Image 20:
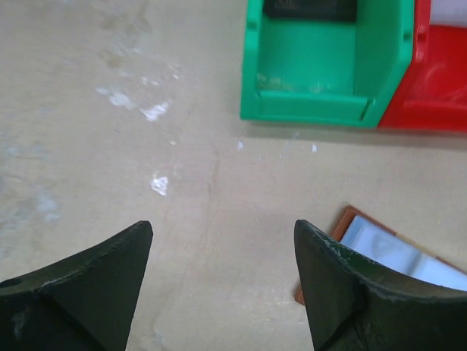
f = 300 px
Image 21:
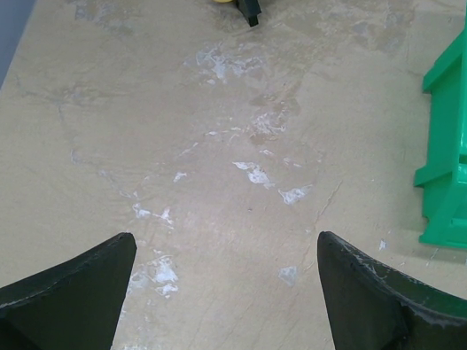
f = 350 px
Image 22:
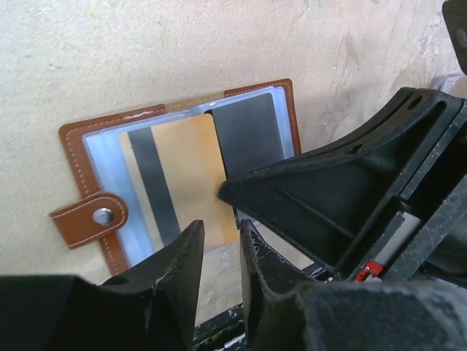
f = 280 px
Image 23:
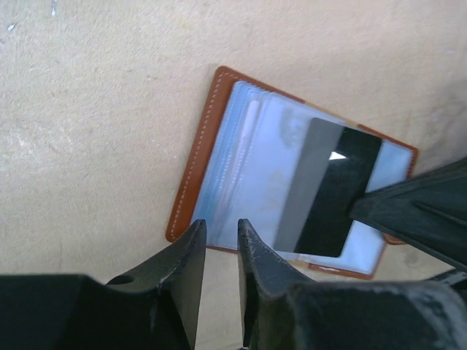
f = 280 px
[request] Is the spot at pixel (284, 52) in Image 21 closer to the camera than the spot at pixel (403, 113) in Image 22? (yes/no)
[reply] No.
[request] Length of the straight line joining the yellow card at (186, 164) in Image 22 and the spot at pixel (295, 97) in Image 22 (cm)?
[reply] 10.9 centimeters.
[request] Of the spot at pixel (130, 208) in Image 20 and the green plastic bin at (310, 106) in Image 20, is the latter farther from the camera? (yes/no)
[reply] No.
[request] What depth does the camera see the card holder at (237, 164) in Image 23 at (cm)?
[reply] 16.1 centimeters.
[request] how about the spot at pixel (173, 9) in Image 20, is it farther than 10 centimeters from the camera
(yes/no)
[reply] Yes.
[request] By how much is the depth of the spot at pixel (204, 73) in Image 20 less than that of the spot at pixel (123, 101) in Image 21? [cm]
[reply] 6.6 centimeters.
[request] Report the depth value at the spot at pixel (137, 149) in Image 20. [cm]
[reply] 28.1 centimeters.
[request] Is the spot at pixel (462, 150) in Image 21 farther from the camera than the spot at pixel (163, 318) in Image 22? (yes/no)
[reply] Yes.
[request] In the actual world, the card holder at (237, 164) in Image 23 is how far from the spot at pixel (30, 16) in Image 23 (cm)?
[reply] 12.2 centimeters.
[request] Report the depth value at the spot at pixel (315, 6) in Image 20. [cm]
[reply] 28.0 centimeters.
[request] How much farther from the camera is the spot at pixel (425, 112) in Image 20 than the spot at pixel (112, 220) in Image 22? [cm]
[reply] 8.3 centimeters.
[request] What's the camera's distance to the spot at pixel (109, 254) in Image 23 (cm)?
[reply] 16.1 centimeters.
